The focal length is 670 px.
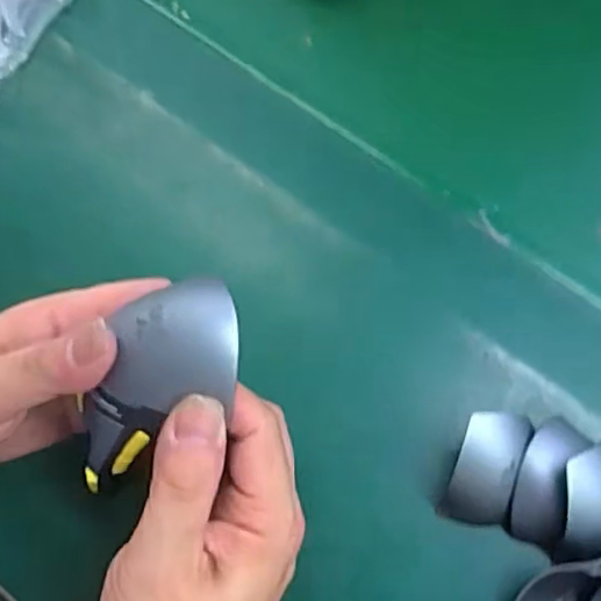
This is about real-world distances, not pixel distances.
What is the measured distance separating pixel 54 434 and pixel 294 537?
0.462 ft

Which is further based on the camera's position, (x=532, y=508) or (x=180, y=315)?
(x=532, y=508)

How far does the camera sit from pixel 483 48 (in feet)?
2.390

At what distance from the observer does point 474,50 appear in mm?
733

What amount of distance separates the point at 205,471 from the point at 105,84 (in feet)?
0.998

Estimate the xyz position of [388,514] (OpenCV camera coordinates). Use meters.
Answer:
(0.046, 0.109, 0.325)

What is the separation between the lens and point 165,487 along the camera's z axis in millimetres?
235

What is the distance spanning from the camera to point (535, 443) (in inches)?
11.93

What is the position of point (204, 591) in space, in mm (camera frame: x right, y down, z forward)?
(-33, 105, 236)

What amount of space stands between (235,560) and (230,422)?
5.1 centimetres

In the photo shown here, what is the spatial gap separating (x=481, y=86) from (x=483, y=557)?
581 millimetres

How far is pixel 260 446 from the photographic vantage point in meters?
0.249

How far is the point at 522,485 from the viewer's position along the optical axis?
295 millimetres

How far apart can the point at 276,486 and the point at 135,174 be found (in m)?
0.268

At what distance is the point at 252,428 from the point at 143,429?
4.1cm

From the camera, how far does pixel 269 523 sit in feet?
0.805

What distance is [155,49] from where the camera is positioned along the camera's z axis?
46.4 centimetres

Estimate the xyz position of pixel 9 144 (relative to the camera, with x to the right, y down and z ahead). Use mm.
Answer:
(-170, -89, 445)

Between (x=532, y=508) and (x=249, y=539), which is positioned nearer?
(x=249, y=539)

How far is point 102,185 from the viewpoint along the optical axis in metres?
0.451
